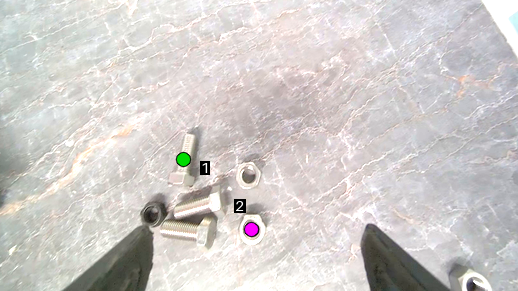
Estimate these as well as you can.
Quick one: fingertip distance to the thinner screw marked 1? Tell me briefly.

About 14.9cm straight-line.

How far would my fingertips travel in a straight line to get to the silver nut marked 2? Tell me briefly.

That's about 13.0cm.

